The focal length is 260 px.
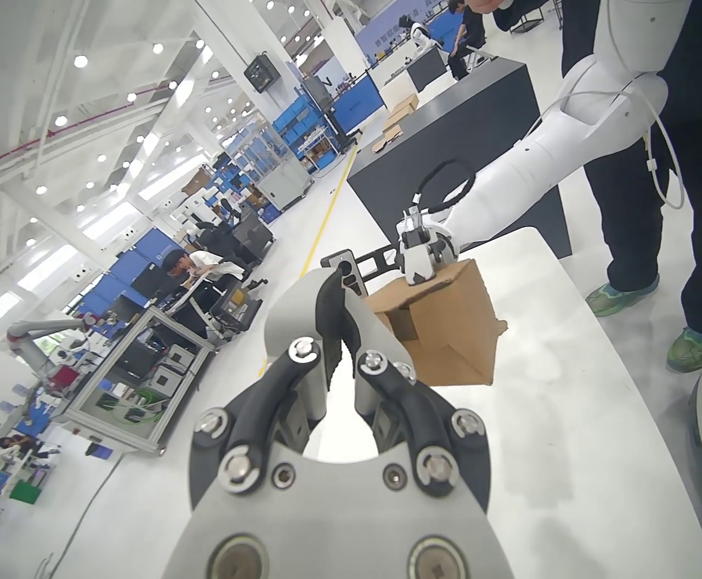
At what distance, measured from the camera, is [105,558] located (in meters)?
1.86

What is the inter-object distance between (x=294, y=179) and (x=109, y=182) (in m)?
4.72

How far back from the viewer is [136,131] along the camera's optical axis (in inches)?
221.50

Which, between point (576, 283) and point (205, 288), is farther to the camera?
point (205, 288)

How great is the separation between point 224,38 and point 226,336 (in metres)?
5.01

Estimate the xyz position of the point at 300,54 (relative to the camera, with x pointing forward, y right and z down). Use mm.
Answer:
(5573, -935, -5316)

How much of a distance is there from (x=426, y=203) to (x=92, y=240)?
7102mm

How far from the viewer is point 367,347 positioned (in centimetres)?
9.4

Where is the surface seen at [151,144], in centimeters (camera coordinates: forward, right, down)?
(585.0, -448.4, -347.7)

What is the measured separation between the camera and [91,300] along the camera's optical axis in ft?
13.21

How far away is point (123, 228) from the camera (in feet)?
19.07

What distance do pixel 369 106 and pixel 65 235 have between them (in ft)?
21.83

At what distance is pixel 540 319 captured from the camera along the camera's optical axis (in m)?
0.48

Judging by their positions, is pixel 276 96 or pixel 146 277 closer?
pixel 146 277

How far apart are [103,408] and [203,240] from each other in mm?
2230

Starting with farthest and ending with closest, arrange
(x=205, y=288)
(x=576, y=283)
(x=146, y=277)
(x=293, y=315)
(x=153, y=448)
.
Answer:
1. (x=205, y=288)
2. (x=146, y=277)
3. (x=153, y=448)
4. (x=576, y=283)
5. (x=293, y=315)

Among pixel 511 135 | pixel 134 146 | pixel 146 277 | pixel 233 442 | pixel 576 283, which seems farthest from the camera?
pixel 134 146

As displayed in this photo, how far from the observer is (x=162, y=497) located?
1945 mm

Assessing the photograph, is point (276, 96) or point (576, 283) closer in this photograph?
point (576, 283)

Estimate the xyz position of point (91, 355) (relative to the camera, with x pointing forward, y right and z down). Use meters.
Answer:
(2.618, -2.652, 0.660)

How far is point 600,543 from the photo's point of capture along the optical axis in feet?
0.86

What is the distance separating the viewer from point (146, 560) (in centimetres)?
158.2

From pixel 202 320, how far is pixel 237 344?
0.58 metres
